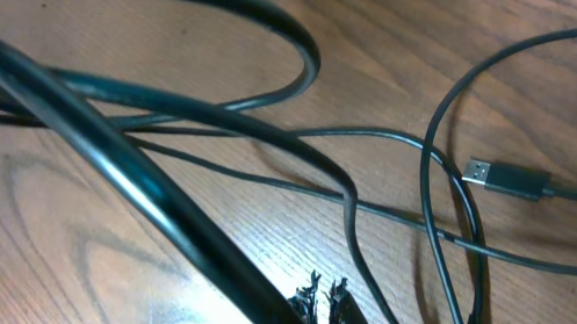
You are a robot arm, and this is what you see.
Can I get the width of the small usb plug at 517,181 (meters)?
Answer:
0.016
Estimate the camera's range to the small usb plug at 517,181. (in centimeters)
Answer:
19.8
